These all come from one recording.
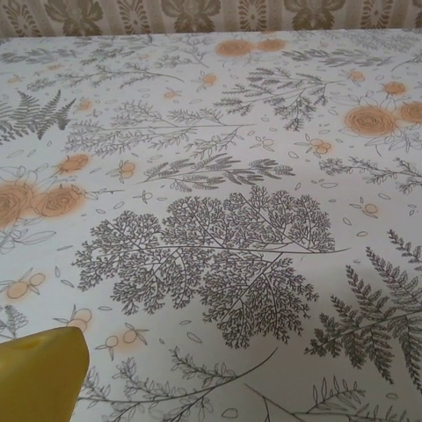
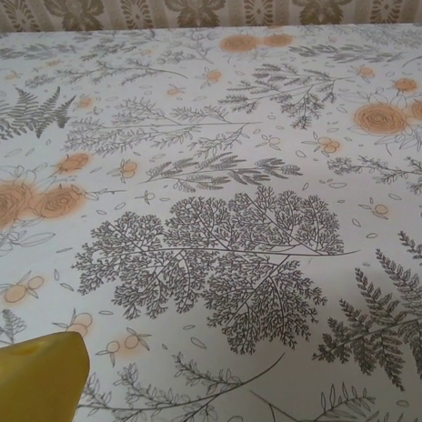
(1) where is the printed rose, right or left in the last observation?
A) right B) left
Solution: A
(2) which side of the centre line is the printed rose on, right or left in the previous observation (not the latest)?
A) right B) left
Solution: A
